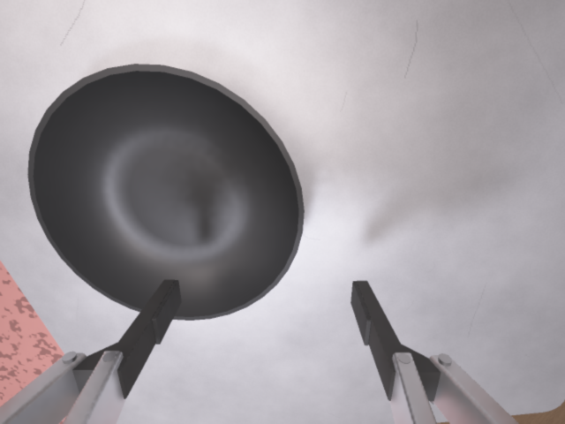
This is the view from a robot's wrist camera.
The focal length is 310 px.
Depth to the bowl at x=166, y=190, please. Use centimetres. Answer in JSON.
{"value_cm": 19.3}
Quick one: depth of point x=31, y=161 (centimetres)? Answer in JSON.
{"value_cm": 16.4}
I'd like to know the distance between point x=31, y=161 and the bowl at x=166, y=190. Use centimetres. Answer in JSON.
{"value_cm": 6.9}
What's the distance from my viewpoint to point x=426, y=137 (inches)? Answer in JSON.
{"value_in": 7.0}
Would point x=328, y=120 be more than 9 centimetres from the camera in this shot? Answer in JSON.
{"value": true}
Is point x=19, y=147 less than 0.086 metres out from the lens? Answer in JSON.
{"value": false}
